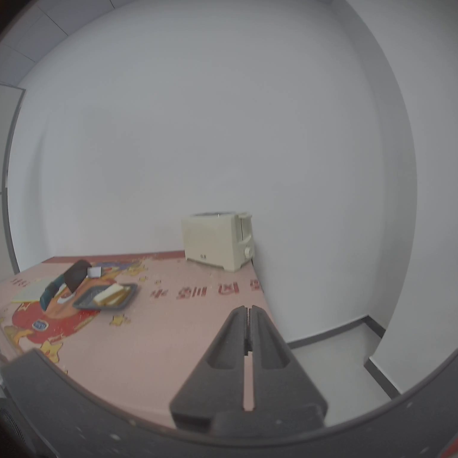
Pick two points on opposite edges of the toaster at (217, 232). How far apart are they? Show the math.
True size ≈ 16.0 cm
Endpoints: (217, 212), (218, 266)
Size in the image = √((218 − 217)² + (266 − 212)²) = 54 px
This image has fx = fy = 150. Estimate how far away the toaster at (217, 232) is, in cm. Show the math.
Distance = focal length × true size / size in the image = 150 × 16.0 / 54 = 44.4 cm
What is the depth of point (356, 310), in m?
0.883
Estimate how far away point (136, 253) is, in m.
0.619
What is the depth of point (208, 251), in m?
0.460
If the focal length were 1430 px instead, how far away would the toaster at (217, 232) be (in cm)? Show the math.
Distance = focal length × true size / size in the image = 1430 × 16.0 / 54 = 423.7 cm
